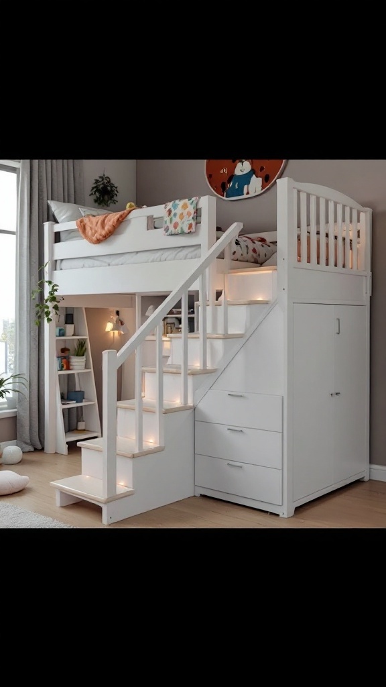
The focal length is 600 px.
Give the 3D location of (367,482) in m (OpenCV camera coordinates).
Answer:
(1.17, 0.94, 4.04)

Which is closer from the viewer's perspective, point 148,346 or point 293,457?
point 293,457

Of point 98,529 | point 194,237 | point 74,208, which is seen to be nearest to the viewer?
point 98,529

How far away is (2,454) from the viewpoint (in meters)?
4.43

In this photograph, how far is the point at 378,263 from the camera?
4066 mm

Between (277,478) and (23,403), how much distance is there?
2.38m

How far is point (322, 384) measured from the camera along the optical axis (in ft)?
11.7

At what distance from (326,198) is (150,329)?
4.39 feet

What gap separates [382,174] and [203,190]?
167cm

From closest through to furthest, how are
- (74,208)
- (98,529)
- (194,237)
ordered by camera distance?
(98,529) → (194,237) → (74,208)

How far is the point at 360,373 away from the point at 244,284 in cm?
103

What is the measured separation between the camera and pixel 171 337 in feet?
12.5

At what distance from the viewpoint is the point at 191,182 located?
17.3 feet

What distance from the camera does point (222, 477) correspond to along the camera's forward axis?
3527mm

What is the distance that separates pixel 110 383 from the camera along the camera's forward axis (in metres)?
3.06

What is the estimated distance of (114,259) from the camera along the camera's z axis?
4137mm

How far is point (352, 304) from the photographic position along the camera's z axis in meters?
3.87

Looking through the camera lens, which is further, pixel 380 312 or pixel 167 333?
pixel 167 333

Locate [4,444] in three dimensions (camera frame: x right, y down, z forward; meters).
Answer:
(-1.50, 0.80, 4.77)

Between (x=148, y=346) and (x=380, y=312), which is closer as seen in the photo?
(x=380, y=312)

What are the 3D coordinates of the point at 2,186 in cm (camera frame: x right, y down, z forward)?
(-151, -124, 475)

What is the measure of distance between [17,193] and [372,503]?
11.5 feet

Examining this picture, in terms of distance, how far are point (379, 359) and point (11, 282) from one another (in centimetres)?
289
